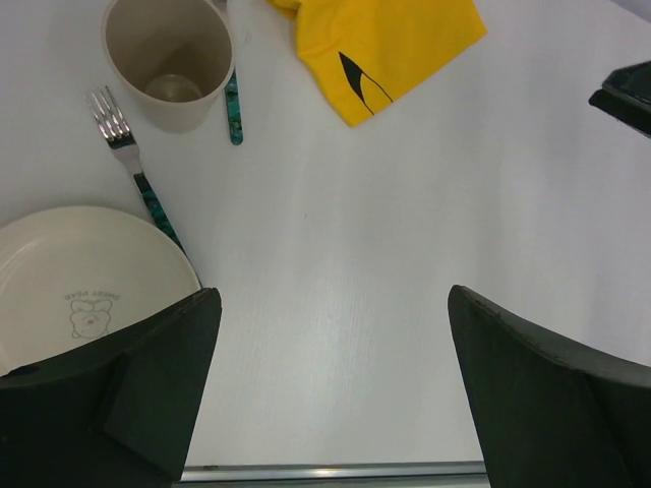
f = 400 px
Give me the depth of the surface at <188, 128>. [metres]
0.38 metres
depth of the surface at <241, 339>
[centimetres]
42 centimetres
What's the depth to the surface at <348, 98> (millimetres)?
452 millimetres
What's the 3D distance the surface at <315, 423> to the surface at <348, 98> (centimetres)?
37 centimetres
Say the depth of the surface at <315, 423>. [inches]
17 inches
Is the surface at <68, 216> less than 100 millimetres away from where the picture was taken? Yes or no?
no
